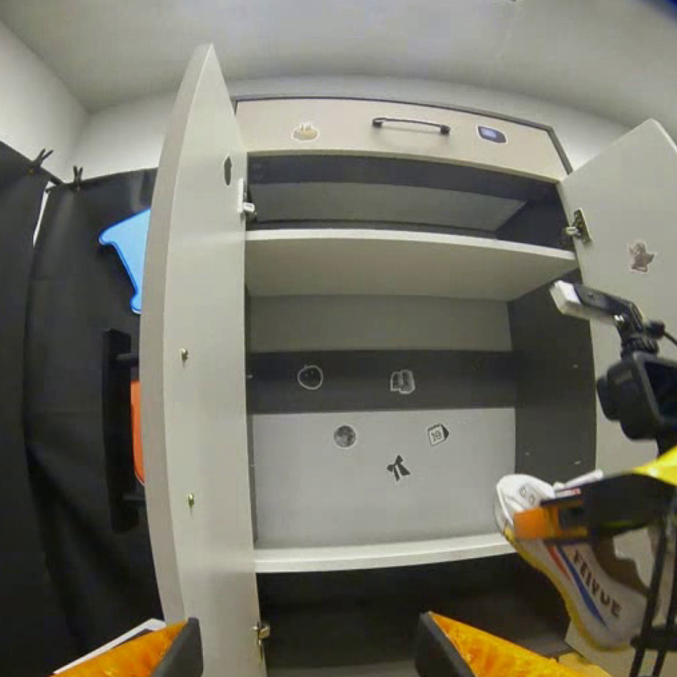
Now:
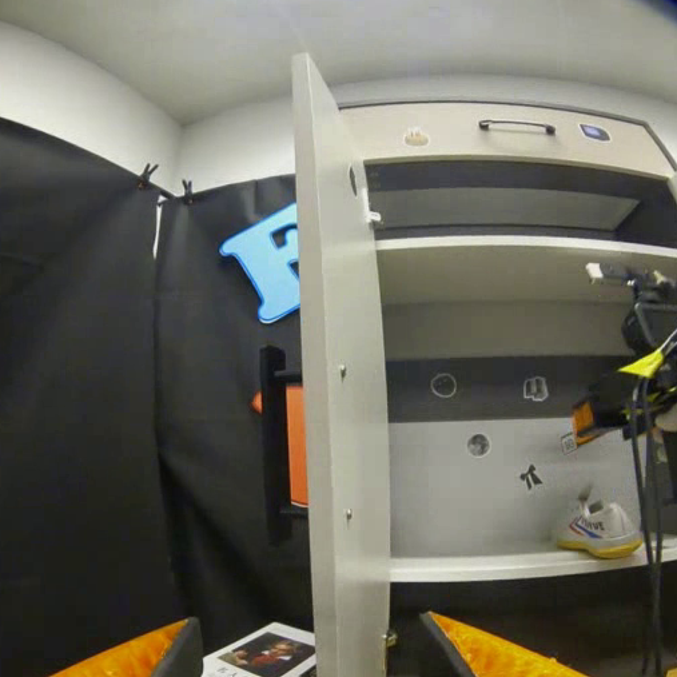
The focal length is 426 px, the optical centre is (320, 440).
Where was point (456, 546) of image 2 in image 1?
[323, 537]
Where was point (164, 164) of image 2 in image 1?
[60, 150]
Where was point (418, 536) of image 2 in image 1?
[283, 526]
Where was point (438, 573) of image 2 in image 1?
[304, 563]
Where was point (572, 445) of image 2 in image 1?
[439, 436]
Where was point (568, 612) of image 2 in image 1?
[439, 600]
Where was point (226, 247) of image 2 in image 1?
[106, 236]
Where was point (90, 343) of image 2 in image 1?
out of view
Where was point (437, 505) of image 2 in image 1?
[303, 496]
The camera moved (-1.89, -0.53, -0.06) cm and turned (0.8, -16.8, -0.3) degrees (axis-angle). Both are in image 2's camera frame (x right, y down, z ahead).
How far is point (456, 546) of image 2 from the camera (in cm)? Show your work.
Match in image 1: (323, 537)
Lens distortion: too large to triangulate
Depth ≈ 65.3 cm
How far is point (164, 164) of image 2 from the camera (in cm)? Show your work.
Match in image 1: (60, 150)
Lens distortion: too large to triangulate
Depth ≈ 121.3 cm
